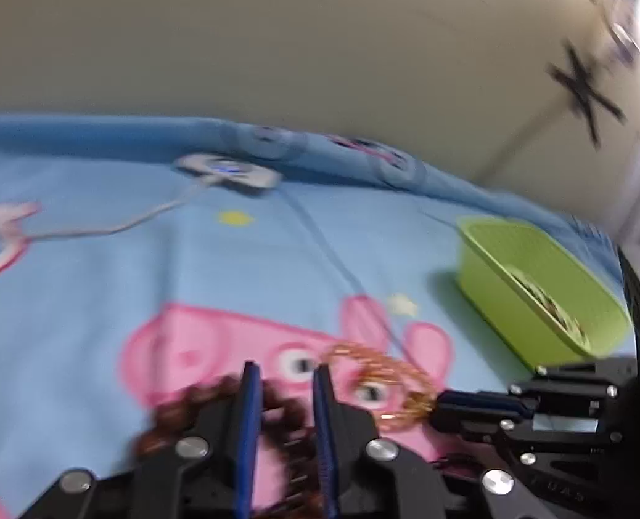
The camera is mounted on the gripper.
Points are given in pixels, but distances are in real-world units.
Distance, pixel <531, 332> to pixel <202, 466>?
Roughly 261 mm.

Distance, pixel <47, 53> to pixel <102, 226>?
Roughly 225 mm.

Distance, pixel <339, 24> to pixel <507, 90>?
Roughly 245 mm.

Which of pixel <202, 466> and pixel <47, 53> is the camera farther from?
The farther one is pixel <47, 53>.

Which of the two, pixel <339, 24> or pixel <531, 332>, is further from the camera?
pixel <339, 24>

